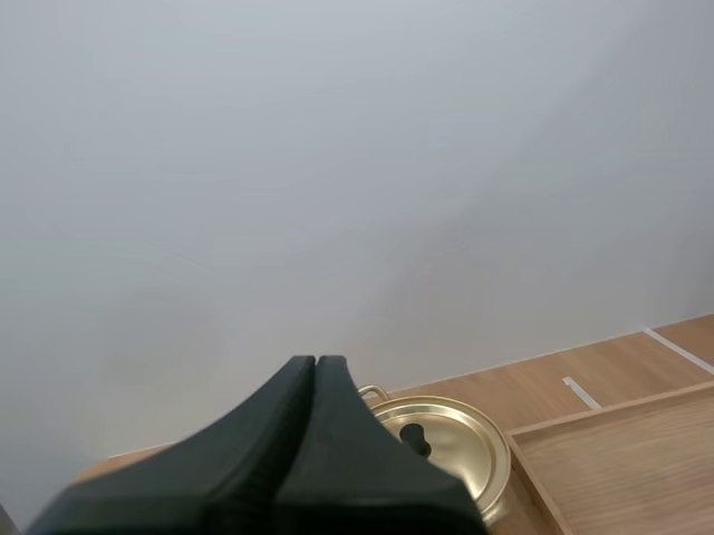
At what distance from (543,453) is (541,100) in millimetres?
397

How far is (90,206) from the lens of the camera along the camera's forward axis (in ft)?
1.54

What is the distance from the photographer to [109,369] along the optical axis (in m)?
0.54

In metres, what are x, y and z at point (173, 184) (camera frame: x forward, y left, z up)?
(0.475, 0.210, 0.090)

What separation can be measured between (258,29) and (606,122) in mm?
419

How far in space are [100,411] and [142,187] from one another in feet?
1.01

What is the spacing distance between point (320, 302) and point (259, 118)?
9.06 inches

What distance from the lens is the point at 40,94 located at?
425 millimetres

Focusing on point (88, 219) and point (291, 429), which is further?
point (88, 219)

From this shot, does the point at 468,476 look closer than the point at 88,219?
Yes

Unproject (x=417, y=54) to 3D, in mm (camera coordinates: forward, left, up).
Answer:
(466, -57, 230)

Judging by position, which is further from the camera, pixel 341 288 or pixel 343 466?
pixel 341 288

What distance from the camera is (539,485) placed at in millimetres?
404

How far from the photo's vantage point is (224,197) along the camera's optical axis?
489mm

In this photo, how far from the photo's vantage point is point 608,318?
62.7 centimetres

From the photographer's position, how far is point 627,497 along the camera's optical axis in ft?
1.29

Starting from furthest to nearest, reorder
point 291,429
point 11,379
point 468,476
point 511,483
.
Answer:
point 11,379 > point 511,483 > point 468,476 > point 291,429

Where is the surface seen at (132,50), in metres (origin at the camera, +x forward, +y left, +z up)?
(0.423, 0.229, 0.213)

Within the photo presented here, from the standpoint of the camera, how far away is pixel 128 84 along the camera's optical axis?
0.43 m

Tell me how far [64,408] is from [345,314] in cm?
37.9

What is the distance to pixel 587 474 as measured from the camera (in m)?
0.42

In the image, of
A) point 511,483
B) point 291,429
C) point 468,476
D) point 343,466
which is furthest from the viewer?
point 511,483

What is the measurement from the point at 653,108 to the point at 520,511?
49.2 centimetres
